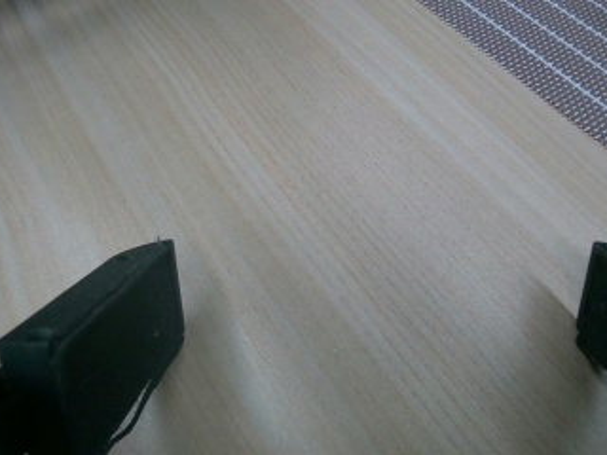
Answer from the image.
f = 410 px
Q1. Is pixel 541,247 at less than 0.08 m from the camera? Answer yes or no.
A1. No.

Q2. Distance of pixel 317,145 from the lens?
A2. Approx. 0.121 m.

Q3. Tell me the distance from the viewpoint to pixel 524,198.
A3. Approx. 0.107 m.

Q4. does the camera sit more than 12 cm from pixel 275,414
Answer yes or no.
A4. No.

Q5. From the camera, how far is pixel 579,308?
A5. Approx. 0.085 m.

